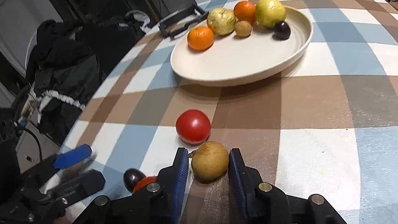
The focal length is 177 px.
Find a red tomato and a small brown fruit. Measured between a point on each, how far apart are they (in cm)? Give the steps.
Red tomato: pixel (193, 127), depth ≈ 14.6 cm
Small brown fruit: pixel (210, 161), depth ≈ 11.6 cm
Gap across the image ≈ 2.5 cm
Depth gap = 14.6 − 11.6 = 3.0 cm
Total distance = √(gap across the image² + depth gap²) = √(2.5² + 3.0²) = 3.9 cm
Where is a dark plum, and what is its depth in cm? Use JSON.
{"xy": [134, 178], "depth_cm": 13.8}
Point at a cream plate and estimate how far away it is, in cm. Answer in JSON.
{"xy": [228, 68], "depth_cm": 21.3}
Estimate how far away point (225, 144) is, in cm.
15.0
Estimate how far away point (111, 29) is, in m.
0.698
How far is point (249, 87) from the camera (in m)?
0.183
